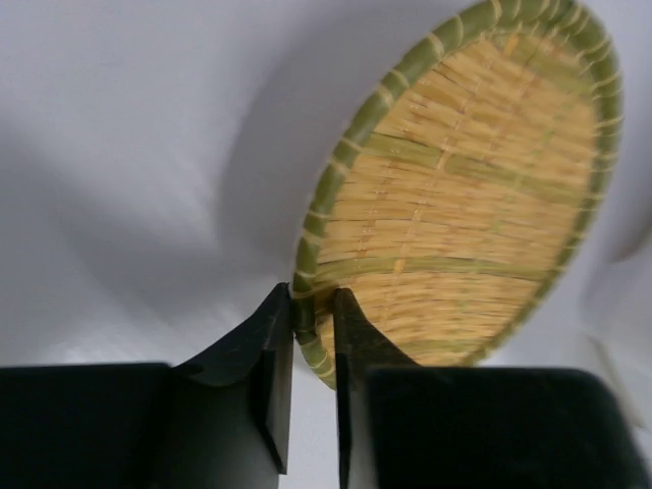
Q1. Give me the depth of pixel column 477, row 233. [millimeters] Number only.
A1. 189

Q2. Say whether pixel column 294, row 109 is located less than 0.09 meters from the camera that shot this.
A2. no

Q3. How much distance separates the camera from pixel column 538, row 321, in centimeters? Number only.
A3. 27.5

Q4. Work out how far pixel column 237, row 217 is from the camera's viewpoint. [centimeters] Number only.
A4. 14.5

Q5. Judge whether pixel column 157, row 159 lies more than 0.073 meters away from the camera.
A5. yes

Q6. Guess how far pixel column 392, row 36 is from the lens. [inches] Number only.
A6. 6.2

